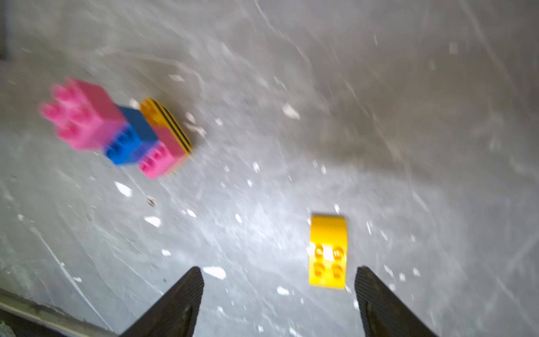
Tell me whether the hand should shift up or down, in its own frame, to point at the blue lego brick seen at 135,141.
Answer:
up
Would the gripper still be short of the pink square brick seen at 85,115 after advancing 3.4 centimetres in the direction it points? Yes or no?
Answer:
Yes
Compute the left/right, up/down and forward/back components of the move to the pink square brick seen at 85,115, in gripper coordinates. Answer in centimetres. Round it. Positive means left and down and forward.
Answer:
12, -6, 6
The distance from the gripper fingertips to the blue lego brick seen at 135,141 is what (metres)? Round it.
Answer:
0.13
